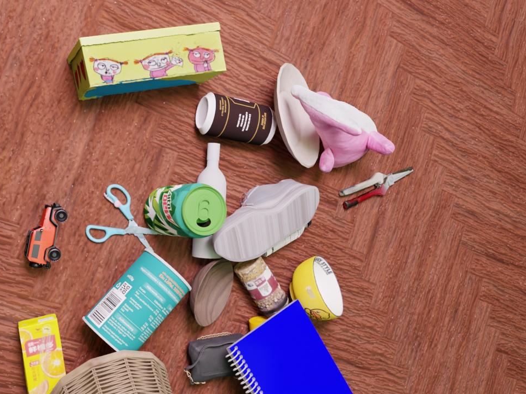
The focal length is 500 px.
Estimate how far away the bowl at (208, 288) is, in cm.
85.9
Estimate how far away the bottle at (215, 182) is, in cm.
86.5
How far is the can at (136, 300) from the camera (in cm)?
79.3
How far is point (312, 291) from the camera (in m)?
0.898
